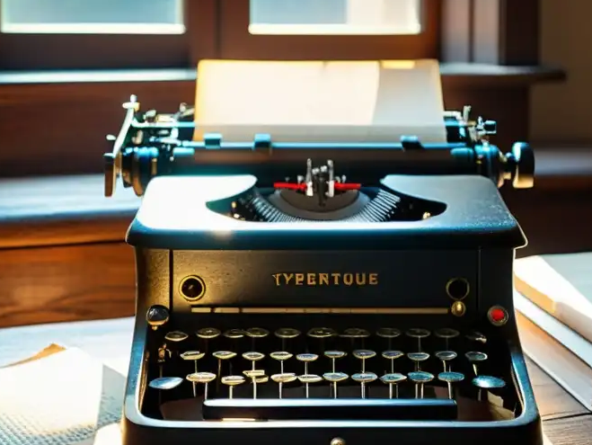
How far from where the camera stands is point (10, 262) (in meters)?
1.35

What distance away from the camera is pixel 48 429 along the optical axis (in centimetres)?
90

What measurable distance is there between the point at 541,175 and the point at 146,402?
0.89 m

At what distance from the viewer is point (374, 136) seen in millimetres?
1214

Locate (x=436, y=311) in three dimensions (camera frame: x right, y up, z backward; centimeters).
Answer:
(13, -8, -94)

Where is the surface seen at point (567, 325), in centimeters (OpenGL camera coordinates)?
(28, -11, -106)

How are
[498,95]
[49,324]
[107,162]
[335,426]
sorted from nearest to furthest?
[335,426] < [107,162] < [49,324] < [498,95]

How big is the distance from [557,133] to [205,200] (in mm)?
1138

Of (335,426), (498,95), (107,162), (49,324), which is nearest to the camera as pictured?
(335,426)

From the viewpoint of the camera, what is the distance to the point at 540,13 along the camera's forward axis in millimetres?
1912

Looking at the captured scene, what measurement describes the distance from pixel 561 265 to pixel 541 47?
2.68ft

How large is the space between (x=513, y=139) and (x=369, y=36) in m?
0.33

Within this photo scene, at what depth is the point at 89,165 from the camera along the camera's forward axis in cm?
170

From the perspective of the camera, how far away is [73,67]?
181 centimetres

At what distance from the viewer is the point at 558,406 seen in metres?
0.96

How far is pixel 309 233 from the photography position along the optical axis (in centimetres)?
93

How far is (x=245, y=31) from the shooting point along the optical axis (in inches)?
72.1

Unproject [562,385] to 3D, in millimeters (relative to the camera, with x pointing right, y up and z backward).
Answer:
(260, -158, -1010)

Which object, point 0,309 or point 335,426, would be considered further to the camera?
point 0,309

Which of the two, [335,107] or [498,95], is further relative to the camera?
[498,95]

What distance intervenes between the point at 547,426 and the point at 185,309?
1.11 ft

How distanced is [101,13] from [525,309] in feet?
3.35

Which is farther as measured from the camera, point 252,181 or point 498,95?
point 498,95
